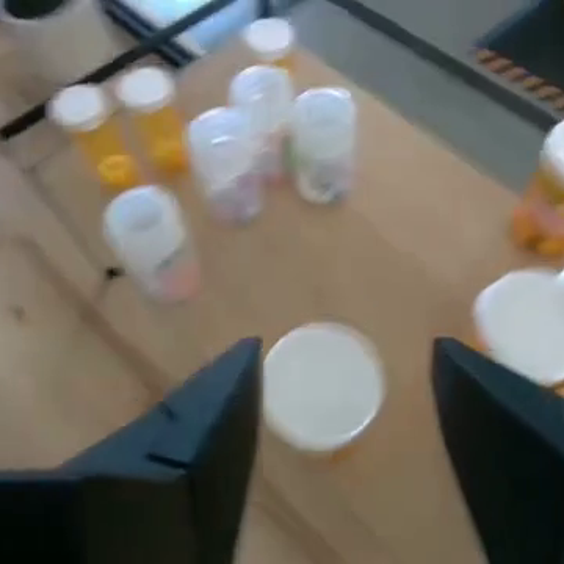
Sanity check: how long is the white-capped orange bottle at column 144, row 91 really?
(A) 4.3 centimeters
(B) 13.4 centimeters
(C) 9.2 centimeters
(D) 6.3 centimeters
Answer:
D
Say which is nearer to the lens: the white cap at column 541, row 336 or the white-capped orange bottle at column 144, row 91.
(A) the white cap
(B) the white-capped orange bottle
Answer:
A
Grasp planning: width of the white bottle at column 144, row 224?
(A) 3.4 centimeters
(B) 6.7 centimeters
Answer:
A
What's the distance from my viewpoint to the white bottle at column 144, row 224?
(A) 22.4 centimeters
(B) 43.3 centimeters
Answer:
A
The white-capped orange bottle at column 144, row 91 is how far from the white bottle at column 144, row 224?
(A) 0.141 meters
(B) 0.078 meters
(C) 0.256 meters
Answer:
B
